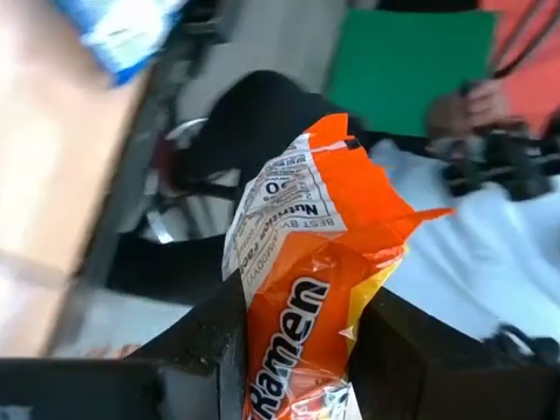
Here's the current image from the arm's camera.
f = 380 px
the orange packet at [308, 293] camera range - 0.077 meters
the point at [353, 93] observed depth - 2.219 meters
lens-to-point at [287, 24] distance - 1.861 meters
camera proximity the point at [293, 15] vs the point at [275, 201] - the point at [275, 201]
